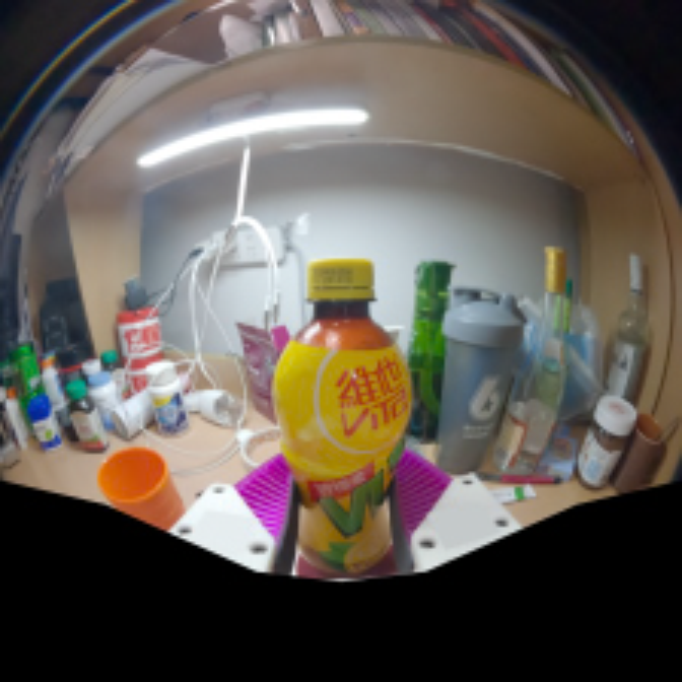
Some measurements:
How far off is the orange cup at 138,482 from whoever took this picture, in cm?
16.6
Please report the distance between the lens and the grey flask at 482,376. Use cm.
24.0
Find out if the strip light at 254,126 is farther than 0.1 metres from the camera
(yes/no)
yes
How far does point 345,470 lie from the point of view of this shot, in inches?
3.5
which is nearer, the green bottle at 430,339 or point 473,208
green bottle at 430,339
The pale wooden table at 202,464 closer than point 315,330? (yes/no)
no
